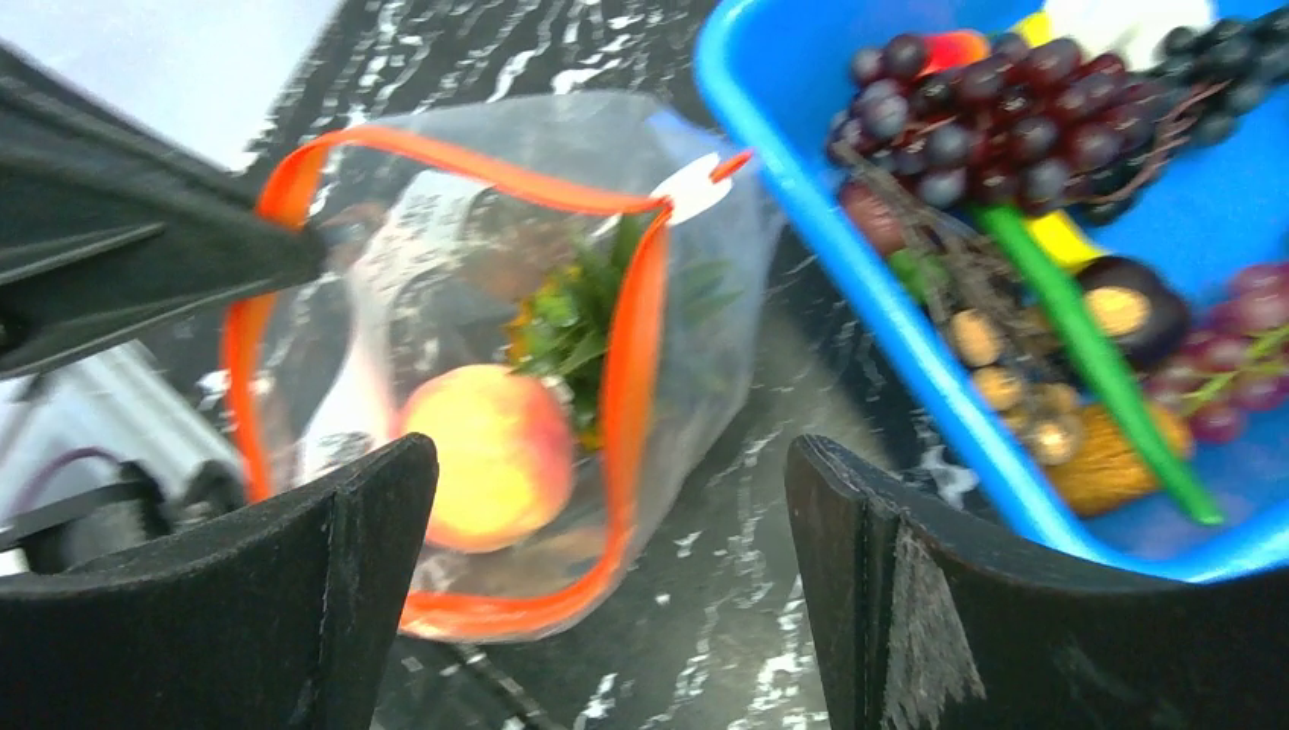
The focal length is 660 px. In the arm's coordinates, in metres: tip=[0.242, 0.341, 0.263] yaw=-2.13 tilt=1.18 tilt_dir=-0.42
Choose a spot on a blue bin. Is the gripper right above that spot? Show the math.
Blue bin: pixel (1206, 227)
Where the gripper would land: (757, 513)
Error right in the picture ≈ 0.241 m
Error up in the picture ≈ 0.137 m
Picture right, in the arm's axes = (cos(yaw), sin(yaw)) = (cos(-2.13), sin(-2.13)) = (-0.531, -0.848)
Picture up, in the arm's axes = (-sin(yaw), cos(yaw)) = (0.848, -0.531)
Move = error right · picture right + error up · picture up = 0.241 · (-0.531, -0.848) + 0.137 · (0.848, -0.531) = (-0.012, -0.277) m
Target = tip + move = (0.242, 0.341) + (-0.012, -0.277) = (0.230, 0.064) m
Distance to move = √((-0.012)² + (-0.277)²) = 0.277 m
Lined up (within 0.02 m)? 0.277 ≥ 0.02, so no
